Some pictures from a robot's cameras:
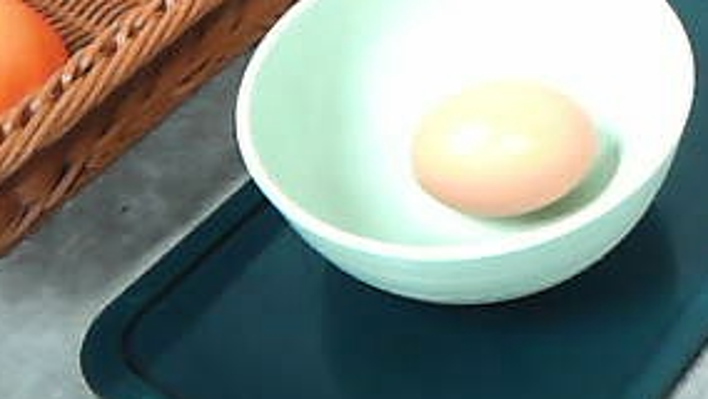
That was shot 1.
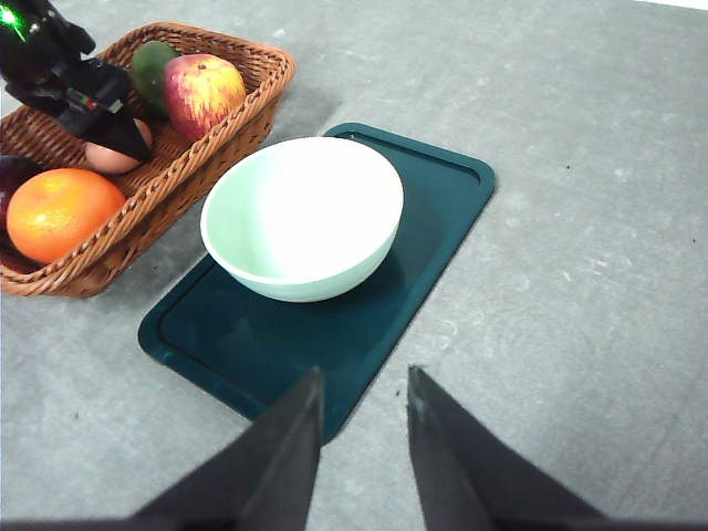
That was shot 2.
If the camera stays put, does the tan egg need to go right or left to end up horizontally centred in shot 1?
left
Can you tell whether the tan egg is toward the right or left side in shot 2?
left
